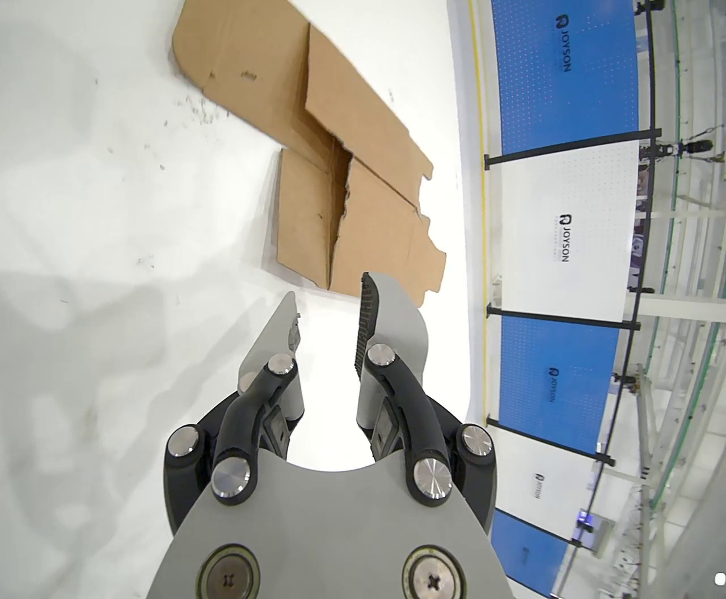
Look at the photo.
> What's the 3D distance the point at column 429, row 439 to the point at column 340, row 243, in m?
0.148m
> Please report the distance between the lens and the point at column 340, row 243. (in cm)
19.3cm
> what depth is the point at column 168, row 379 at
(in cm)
12.6cm
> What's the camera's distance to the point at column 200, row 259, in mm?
132mm
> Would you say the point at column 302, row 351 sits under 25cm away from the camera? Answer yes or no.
yes
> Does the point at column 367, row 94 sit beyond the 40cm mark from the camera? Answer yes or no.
no
